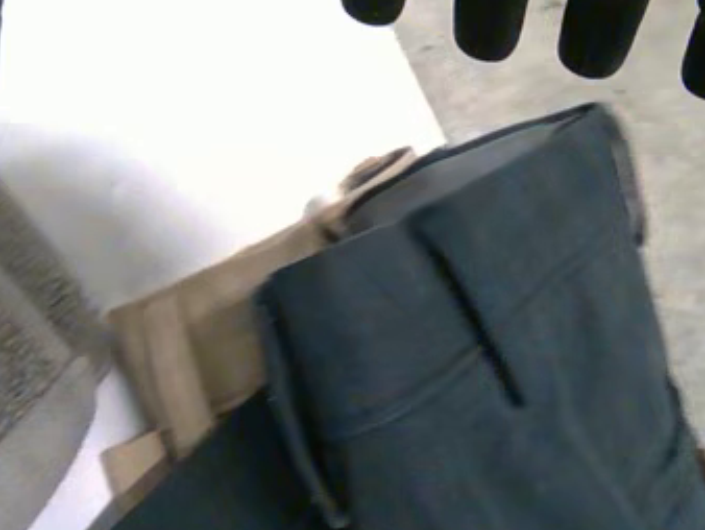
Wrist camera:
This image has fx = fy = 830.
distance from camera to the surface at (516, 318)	213 millimetres.
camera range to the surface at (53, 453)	206 millimetres.
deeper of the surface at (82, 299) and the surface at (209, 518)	The surface at (82, 299).
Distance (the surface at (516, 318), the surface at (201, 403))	85 millimetres.
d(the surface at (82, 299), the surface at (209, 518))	84 millimetres.
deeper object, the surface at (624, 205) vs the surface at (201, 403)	The surface at (624, 205).
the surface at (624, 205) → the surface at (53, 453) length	205 millimetres.
